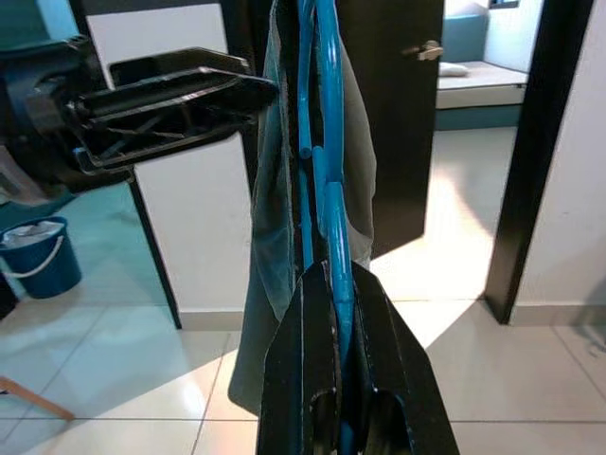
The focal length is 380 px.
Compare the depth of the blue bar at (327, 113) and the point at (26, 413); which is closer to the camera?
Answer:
The blue bar at (327, 113)
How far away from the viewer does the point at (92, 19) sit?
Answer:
Around 0.882 m
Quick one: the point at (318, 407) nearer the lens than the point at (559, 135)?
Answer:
Yes
